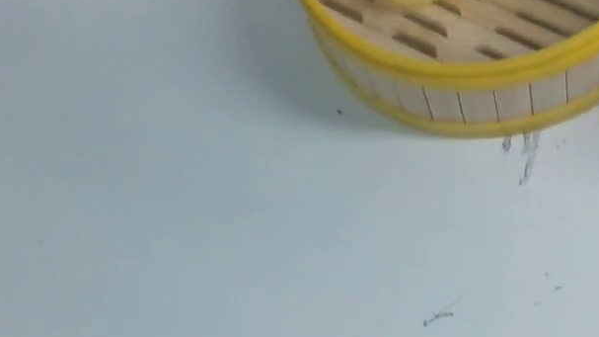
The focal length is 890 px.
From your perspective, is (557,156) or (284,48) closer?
(557,156)

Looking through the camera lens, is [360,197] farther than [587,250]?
Yes

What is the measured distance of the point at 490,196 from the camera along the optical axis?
48.3 cm

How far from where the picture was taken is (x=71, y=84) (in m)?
0.63

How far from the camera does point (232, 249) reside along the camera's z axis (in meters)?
0.53

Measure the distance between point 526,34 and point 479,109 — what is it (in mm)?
51

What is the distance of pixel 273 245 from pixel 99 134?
159mm

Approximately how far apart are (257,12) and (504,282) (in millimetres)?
249

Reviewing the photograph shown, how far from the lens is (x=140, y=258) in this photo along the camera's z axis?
0.55 m

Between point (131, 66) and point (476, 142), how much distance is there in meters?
0.25

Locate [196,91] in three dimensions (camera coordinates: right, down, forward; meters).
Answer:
(-0.066, -0.049, 0.588)

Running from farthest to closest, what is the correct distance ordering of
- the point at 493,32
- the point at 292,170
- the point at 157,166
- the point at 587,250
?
1. the point at 157,166
2. the point at 292,170
3. the point at 493,32
4. the point at 587,250

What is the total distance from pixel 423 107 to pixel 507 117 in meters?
0.04

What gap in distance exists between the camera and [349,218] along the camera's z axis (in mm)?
508

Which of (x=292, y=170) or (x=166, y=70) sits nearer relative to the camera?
(x=292, y=170)

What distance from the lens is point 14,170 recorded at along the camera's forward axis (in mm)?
617

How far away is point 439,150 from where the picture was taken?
0.51 m

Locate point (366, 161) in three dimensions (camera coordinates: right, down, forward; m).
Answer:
(0.039, -0.004, 0.520)

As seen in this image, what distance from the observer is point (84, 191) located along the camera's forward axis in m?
0.59

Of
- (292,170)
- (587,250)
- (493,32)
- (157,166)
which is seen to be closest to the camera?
(587,250)

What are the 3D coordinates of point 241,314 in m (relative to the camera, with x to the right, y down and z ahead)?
(-0.033, 0.083, 0.507)

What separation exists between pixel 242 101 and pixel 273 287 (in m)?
0.13

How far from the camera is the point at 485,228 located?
476 mm
